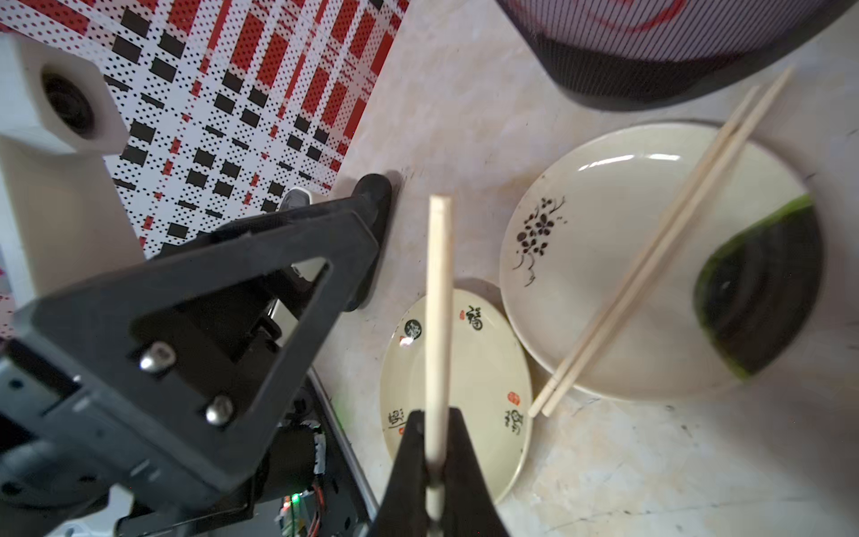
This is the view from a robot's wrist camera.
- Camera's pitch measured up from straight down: 46 degrees
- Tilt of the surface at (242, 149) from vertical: 2 degrees
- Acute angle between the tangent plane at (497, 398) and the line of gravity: 89 degrees
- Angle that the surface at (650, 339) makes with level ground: 7 degrees
